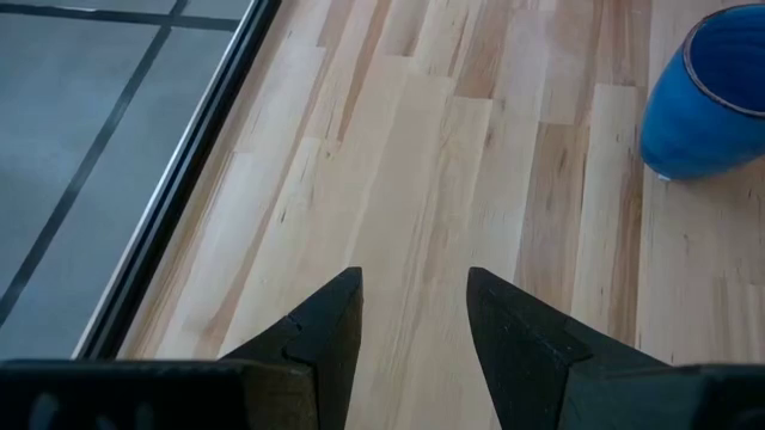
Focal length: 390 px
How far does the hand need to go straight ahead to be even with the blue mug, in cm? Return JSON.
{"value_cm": 15.6}
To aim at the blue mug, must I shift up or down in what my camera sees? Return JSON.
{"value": "up"}
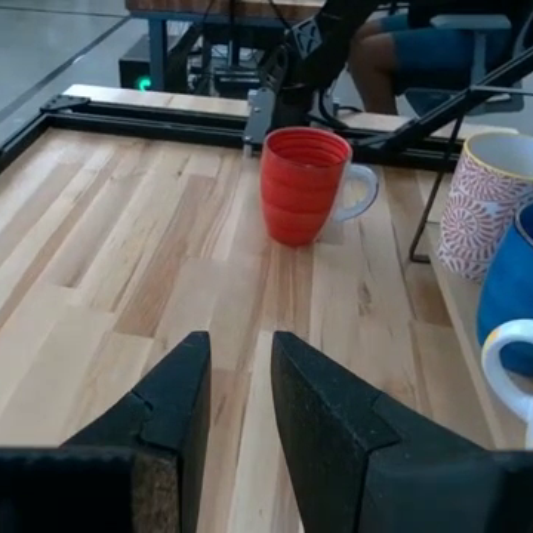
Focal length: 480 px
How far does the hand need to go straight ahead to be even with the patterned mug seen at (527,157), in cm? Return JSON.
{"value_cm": 29.8}
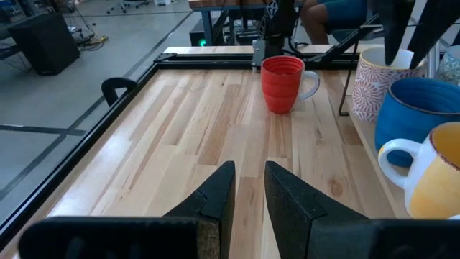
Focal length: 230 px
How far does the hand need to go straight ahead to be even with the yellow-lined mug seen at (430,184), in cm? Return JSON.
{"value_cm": 9.7}
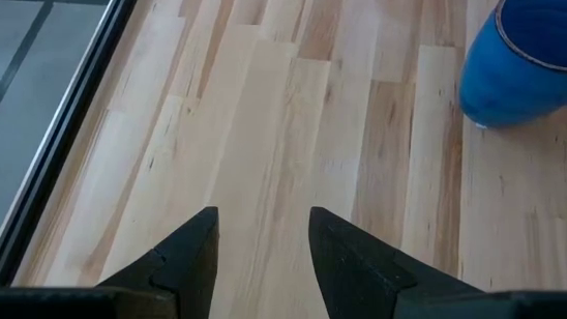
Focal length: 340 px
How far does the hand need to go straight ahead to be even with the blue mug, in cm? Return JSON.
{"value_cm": 15.6}
